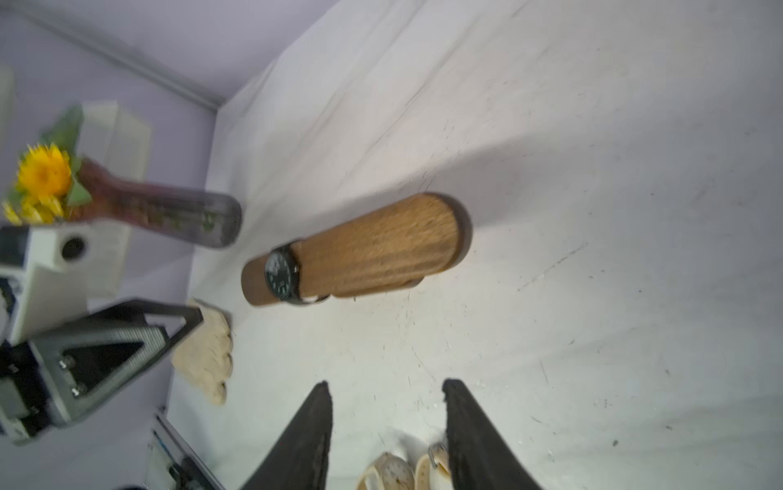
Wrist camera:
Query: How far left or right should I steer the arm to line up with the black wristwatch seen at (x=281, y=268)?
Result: left 9.5 centimetres
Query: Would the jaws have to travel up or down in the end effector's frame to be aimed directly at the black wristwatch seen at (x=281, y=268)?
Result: down
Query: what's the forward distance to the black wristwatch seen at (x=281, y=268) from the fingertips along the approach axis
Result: 14.3 centimetres
